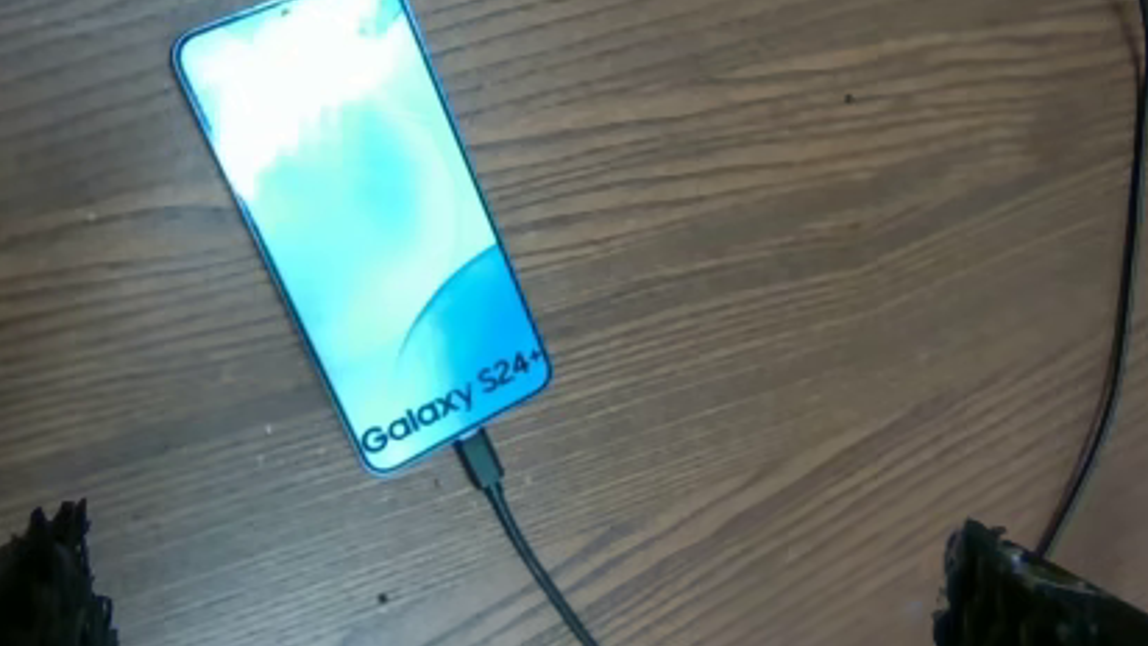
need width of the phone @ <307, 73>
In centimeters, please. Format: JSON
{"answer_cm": 7.4}
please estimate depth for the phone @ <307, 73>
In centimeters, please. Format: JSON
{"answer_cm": 28.8}
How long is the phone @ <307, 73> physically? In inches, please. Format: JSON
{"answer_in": 6.2}
